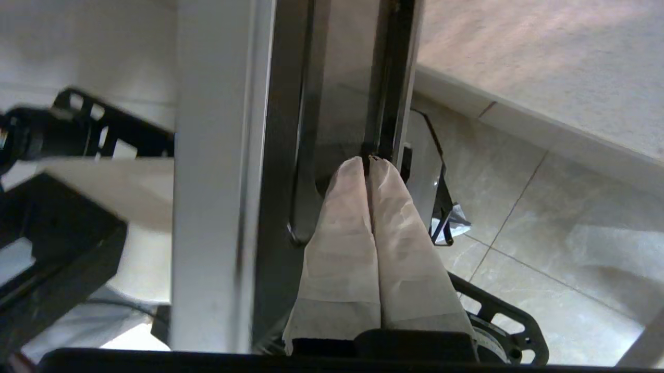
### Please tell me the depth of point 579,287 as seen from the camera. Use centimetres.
99.6 cm.

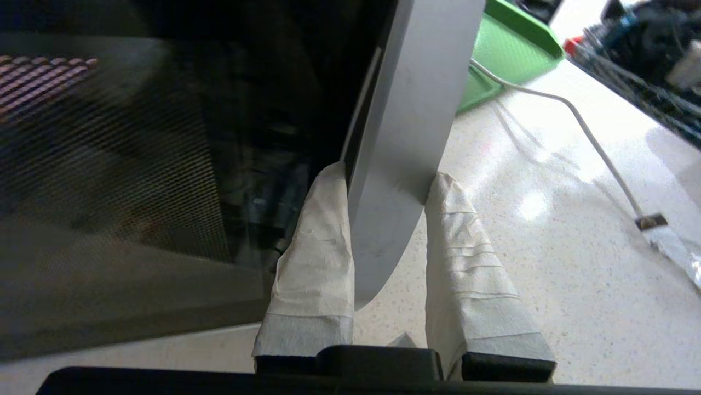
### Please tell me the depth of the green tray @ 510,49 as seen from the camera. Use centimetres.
64.3 cm.

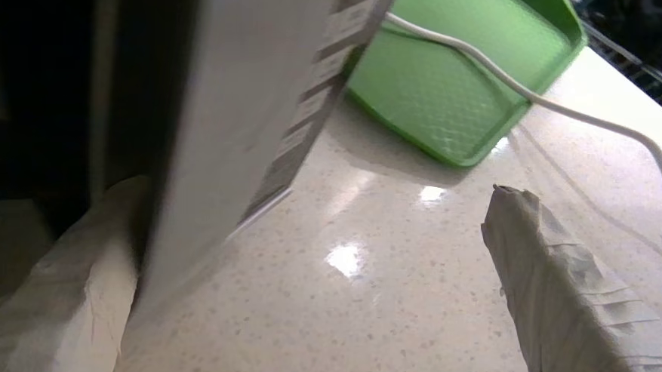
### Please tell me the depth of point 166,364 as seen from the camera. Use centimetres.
20.5 cm.

